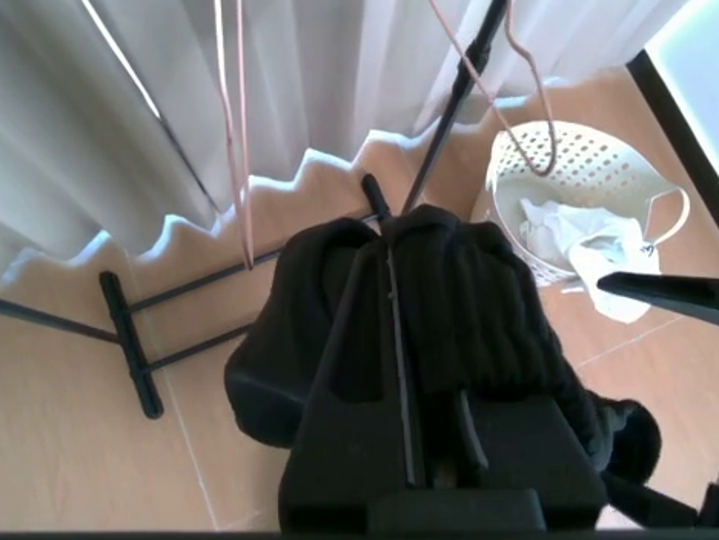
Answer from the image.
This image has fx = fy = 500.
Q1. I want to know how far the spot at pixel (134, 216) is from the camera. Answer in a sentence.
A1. Seen from the camera, the spot at pixel (134, 216) lies at a depth of 124.9 cm.

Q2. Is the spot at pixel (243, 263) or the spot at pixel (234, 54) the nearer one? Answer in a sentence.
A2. Of the two, the spot at pixel (243, 263) and the spot at pixel (234, 54), the one nearest the camera is the spot at pixel (234, 54).

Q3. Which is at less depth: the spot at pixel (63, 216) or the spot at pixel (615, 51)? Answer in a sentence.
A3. Measured from the camera, the closer of the spot at pixel (63, 216) and the spot at pixel (615, 51) is the spot at pixel (63, 216).

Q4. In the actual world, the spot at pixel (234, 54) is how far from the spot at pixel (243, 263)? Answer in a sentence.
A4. The vector from the spot at pixel (234, 54) to the spot at pixel (243, 263) has a length of 62.9 cm.

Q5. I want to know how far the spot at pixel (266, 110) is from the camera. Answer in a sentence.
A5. The spot at pixel (266, 110) appears at a camera distance of 104.8 cm.

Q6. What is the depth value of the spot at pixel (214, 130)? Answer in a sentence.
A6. The spot at pixel (214, 130) lies at roughly 108.1 cm from the camera.

